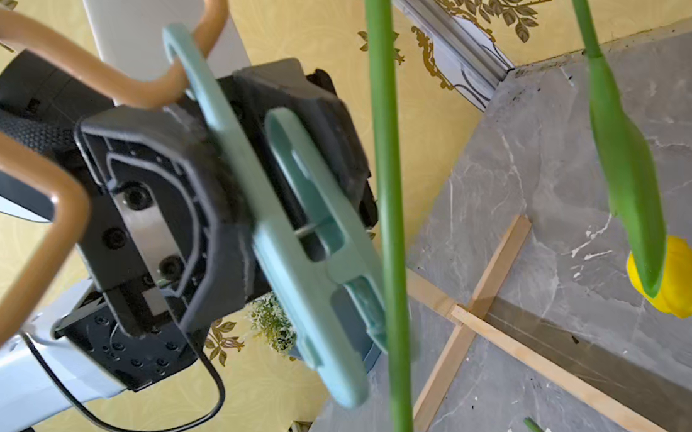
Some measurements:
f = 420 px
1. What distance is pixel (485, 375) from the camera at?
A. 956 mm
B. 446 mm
B.
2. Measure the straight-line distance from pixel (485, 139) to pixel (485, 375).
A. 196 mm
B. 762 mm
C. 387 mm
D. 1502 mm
C.
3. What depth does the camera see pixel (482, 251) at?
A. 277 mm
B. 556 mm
B.
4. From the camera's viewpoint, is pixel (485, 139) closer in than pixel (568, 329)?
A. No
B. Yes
A.
